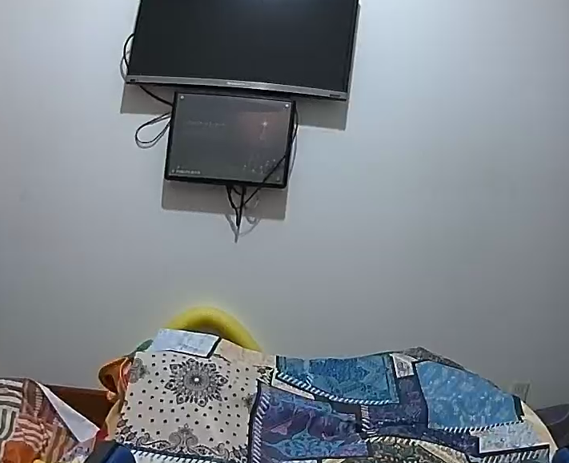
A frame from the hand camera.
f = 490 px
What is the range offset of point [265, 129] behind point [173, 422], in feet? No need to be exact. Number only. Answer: 3
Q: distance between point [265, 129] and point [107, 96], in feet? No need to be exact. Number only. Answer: 2
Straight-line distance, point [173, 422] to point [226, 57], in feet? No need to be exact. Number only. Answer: 4
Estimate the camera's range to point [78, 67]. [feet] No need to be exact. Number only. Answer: 5
